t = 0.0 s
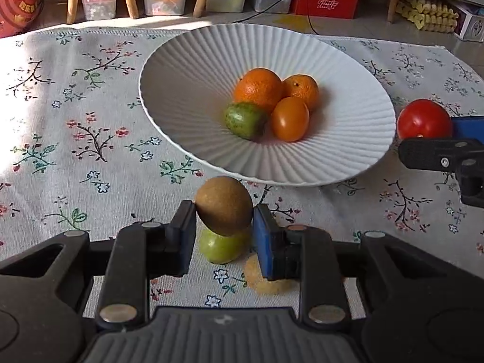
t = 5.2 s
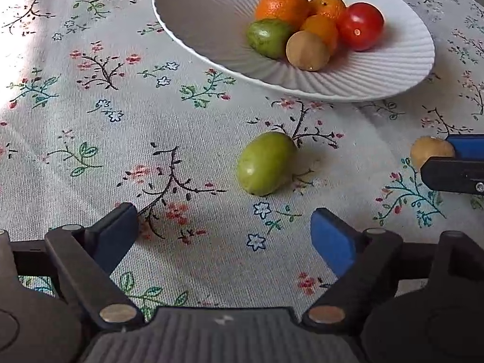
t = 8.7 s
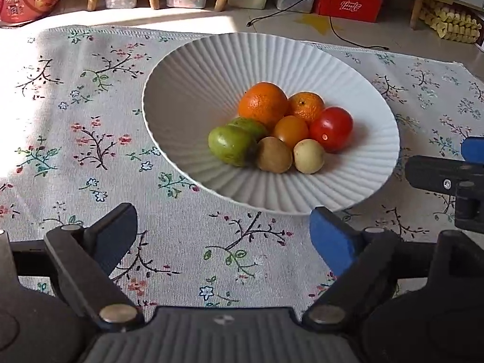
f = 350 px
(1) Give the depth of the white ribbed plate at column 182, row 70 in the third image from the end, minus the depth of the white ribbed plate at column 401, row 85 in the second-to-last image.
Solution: 4 inches
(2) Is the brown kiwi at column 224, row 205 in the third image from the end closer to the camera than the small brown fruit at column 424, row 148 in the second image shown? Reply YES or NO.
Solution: YES
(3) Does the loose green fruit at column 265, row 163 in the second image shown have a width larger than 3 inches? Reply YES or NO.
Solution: NO
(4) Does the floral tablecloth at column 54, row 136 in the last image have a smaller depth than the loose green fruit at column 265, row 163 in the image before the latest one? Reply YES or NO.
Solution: NO
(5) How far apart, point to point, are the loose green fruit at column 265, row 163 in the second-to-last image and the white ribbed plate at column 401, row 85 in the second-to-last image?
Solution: 4 inches
